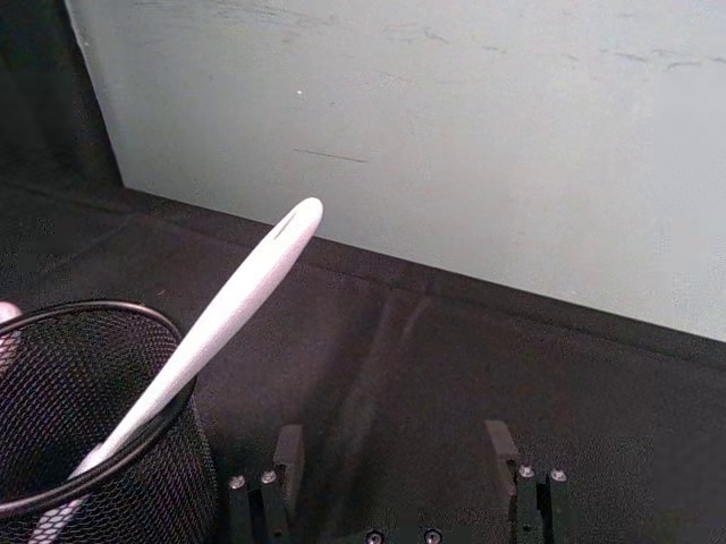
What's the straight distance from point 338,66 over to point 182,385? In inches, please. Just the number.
23.5
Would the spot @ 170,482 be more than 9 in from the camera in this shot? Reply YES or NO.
NO
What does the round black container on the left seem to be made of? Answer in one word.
Mesh
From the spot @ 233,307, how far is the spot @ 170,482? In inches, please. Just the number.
4.1
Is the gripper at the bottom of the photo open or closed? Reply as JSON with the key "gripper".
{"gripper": "open"}
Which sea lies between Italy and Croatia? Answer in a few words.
The Adriatic Sea
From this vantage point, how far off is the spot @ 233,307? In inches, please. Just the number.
4.7
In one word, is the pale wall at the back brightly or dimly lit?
Brightly
